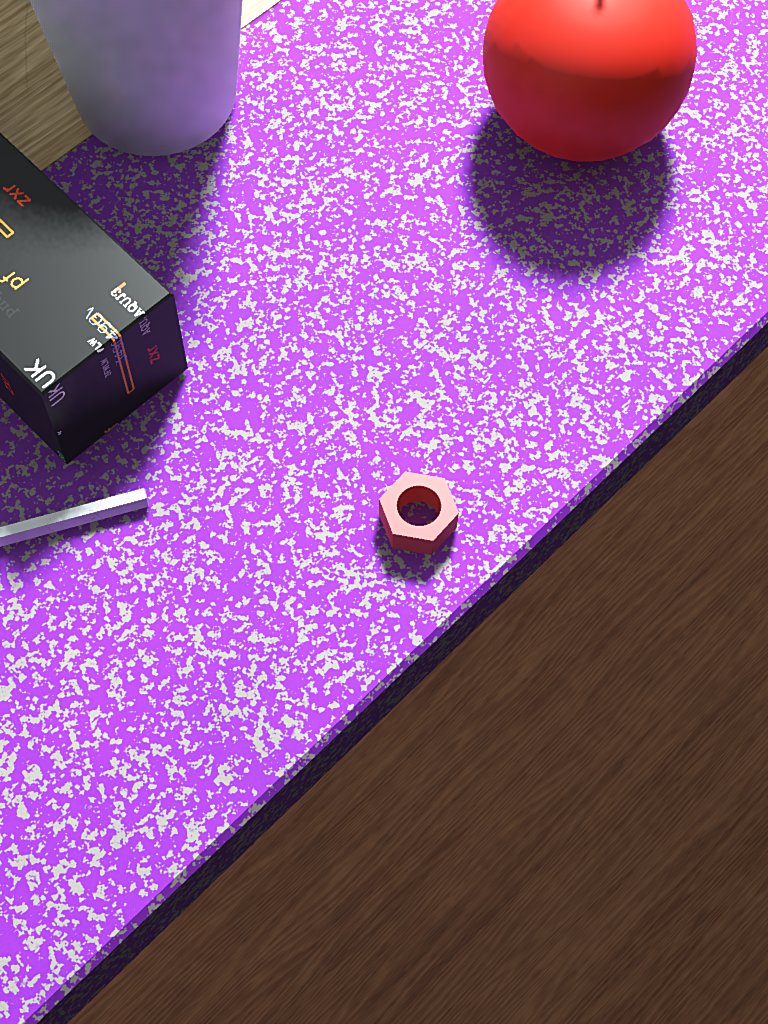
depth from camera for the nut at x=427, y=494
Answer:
about 446 mm
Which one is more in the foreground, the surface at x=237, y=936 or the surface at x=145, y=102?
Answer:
the surface at x=145, y=102
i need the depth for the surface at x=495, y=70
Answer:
about 471 mm
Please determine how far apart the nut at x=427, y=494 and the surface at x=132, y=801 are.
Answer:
about 115 mm
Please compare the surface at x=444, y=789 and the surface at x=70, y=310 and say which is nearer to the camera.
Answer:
the surface at x=70, y=310
